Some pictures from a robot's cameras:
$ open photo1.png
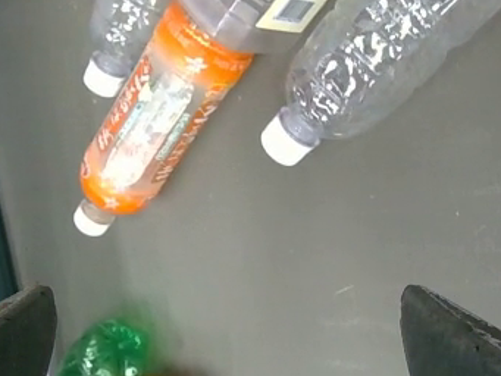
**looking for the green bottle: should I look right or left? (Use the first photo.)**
Left

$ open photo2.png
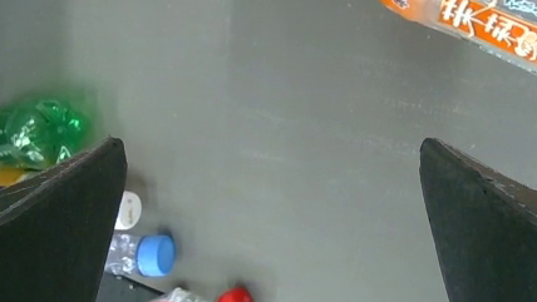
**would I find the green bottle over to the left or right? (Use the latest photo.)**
Left

